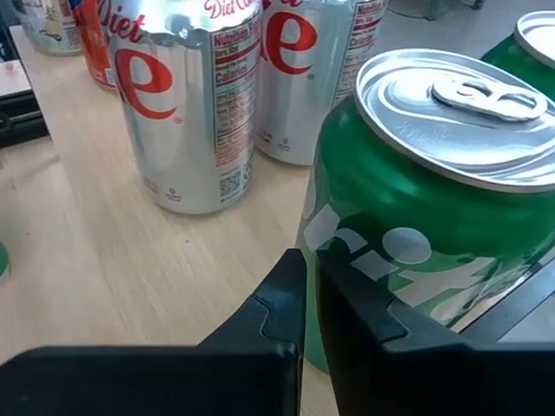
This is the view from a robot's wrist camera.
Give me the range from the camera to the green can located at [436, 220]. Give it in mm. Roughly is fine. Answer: 82
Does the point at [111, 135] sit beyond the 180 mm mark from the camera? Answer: yes
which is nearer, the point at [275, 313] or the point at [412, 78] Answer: point at [275, 313]
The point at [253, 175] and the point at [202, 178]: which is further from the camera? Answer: point at [253, 175]
